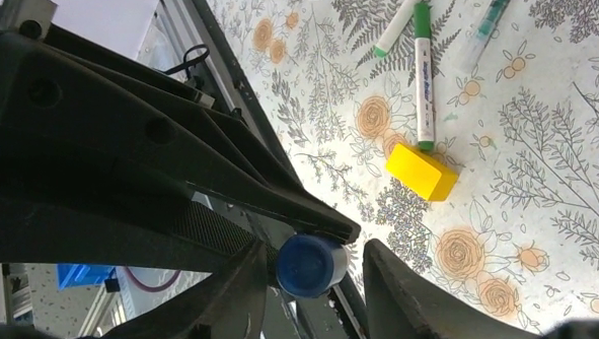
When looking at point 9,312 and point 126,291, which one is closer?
point 126,291

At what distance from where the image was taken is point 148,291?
765mm

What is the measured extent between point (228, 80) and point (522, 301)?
0.451 metres

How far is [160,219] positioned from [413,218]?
0.853 ft

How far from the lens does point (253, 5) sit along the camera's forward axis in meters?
0.569

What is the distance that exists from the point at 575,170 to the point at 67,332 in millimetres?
2280

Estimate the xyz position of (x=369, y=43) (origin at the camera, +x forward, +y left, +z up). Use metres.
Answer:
(0.417, -0.066, 0.118)

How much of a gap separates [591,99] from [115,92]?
27.9 centimetres

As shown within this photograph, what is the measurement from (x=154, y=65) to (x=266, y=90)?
13.60 inches

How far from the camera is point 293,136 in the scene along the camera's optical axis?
494mm

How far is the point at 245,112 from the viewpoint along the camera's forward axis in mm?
568

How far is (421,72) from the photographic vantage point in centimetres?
35.8

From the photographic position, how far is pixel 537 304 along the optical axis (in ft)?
0.938

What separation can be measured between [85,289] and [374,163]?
2182mm

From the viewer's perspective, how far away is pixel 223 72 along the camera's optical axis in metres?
0.613

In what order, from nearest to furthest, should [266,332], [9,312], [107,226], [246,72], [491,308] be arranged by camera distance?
1. [107,226]
2. [491,308]
3. [266,332]
4. [246,72]
5. [9,312]

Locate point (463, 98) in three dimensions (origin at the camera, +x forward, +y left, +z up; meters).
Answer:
(0.339, -0.128, 0.055)

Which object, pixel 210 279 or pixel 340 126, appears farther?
pixel 340 126

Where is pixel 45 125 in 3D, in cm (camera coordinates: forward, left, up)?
(11.8, 6.7, 1.2)

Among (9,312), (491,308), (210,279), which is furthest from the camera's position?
(9,312)

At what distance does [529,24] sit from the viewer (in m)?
0.305

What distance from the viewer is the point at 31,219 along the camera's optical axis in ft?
0.410

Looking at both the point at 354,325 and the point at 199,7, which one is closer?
the point at 354,325
